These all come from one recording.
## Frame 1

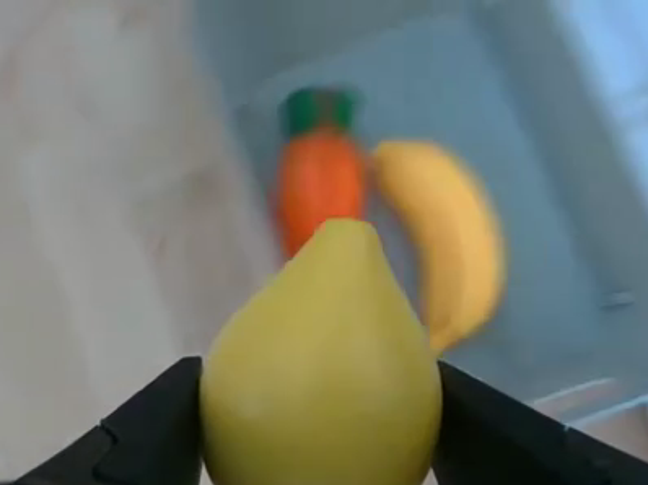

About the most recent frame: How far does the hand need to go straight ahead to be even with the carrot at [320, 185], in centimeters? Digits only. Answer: 12.3
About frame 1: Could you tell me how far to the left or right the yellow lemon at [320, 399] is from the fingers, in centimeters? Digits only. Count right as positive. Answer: -0.4
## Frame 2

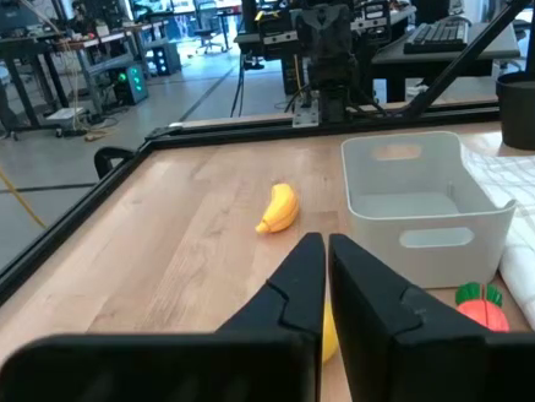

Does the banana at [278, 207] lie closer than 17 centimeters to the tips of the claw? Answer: no
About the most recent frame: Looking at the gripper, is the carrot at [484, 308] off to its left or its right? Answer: right
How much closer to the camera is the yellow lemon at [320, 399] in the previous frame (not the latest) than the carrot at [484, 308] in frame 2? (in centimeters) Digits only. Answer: 19.9
